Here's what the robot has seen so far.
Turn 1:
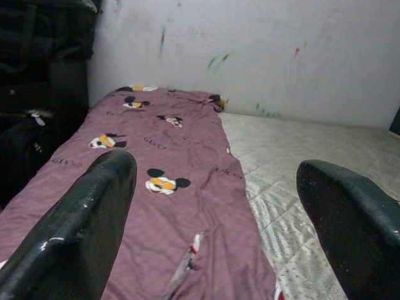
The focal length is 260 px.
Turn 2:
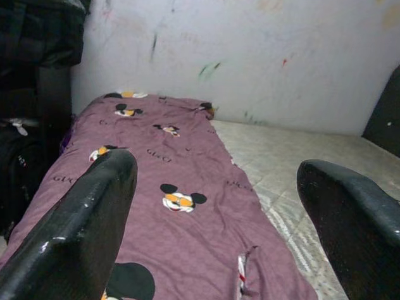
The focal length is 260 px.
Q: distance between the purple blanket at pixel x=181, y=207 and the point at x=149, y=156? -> 29.0 cm
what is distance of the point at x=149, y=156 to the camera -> 94.6 cm
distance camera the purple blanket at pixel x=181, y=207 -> 72.8 cm
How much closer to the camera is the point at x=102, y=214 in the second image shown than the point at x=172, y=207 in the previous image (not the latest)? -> 61.9 cm
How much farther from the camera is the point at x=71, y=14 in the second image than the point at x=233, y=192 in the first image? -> 17.4 cm
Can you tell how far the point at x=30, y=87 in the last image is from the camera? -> 97.8 cm
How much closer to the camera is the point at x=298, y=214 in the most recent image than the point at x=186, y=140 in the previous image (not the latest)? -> 22.0 cm
